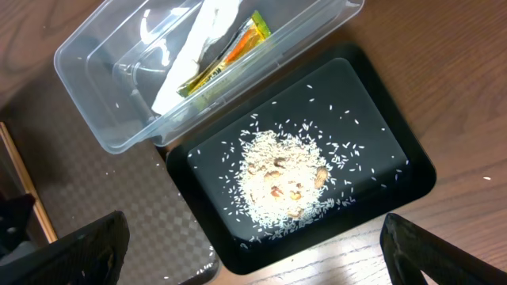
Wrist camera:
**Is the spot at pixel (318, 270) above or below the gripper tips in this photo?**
The spot at pixel (318, 270) appears below the gripper tips in the photo.

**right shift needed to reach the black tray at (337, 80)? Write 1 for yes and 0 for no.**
1

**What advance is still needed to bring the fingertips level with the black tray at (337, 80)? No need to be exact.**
24cm more.

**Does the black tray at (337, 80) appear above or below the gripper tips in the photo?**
In the photo, the black tray at (337, 80) is above the gripper tips.

